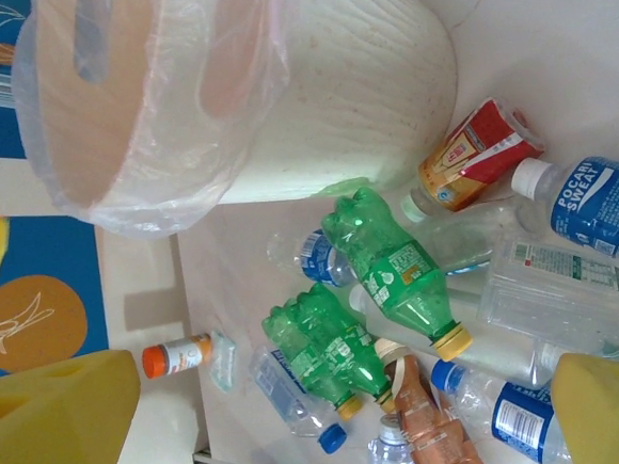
Question: Were the plastic bottles at 428,319 dragged directly away from the gripper, would it drift left or right in this view?
Answer: right

Question: Zoomed in at the bottom of this image and scrolling up, which of the green bottle at 400,275 or the red-labelled bottle at 474,153 comes into view first?
Answer: the green bottle

Question: Tapping the red-labelled bottle at 474,153 on its left edge sends it which way, away from the centre or toward the centre of the image?
Answer: away from the centre

Question: Would moving the gripper right in the camera's view bring it closer to the red-labelled bottle at 474,153?
Answer: yes

